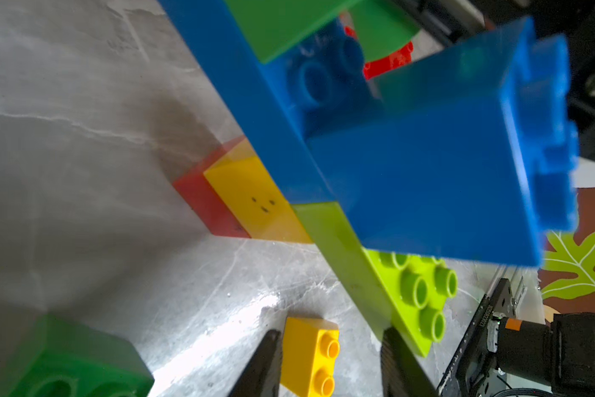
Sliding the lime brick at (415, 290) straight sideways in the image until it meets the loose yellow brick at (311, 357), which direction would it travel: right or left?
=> Left.
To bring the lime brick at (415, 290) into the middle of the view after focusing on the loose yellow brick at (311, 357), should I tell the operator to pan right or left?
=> Right.
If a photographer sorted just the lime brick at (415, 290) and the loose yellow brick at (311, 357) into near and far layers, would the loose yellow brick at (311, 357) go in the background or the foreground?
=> The background.
